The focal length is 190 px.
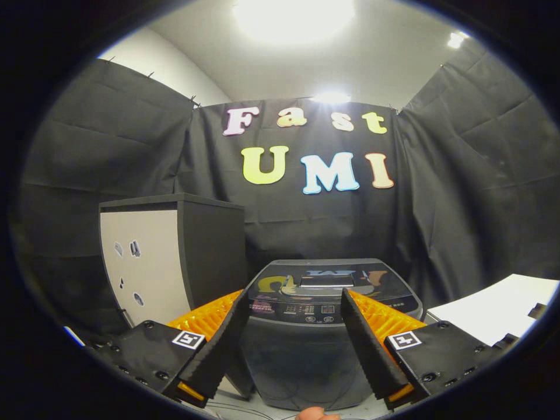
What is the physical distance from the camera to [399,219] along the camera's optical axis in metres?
1.055

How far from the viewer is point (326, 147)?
3.937 feet

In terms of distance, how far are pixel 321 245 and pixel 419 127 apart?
120.2 cm

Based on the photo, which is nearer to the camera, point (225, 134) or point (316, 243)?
point (316, 243)

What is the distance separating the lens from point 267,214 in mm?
1144

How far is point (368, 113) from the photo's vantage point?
4.176ft

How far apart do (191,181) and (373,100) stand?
2864 millimetres

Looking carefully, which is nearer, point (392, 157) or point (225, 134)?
point (392, 157)

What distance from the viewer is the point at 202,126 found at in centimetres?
128.5

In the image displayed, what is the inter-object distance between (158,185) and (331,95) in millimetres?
2695

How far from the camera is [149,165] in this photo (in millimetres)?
958

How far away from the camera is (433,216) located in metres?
0.825

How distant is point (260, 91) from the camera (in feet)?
7.598

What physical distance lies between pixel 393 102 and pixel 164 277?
11.236 ft

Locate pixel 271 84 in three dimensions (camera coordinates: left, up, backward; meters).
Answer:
(0.182, 2.055, -2.150)

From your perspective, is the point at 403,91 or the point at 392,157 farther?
the point at 403,91

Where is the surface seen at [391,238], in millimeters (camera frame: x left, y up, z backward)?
(-708, -207, -1055)
